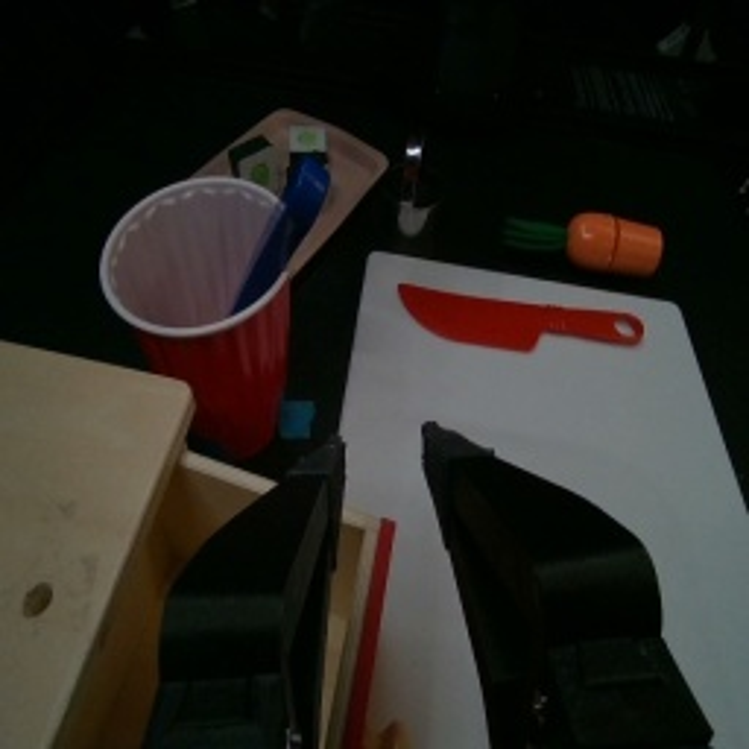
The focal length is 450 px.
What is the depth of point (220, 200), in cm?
24.9
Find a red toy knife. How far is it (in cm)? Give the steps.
Location: (481, 320)
Edges: (410, 310), (640, 340)
Size in pixels = sqrt((640 - 410)^2 + (340 - 310)^2) = 232 px
Physical size: about 16.7 cm
Distance from the camera = focal length * physical size / size in pixels = 450 * 16.7 / 232 = 32.4 cm
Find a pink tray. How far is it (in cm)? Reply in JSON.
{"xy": [355, 165], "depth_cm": 42.8}
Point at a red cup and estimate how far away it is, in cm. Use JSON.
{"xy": [177, 267], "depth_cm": 25.5}
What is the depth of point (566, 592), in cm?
7.1
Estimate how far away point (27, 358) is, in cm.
18.0
